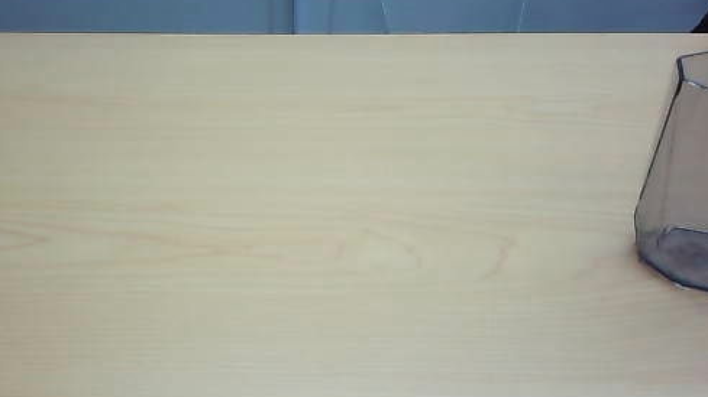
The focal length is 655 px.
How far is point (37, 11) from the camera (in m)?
1.79
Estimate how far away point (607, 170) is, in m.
0.44
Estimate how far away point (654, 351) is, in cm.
29.9
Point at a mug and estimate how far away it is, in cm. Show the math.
Location: (695, 179)
Edge pixels: (687, 55), (687, 285)
Apparent size = 285 - 55 = 230 px
True size: about 11.5 cm
Distance = focal length * true size / apparent size = 655 * 11.5 / 230 = 32.8 cm
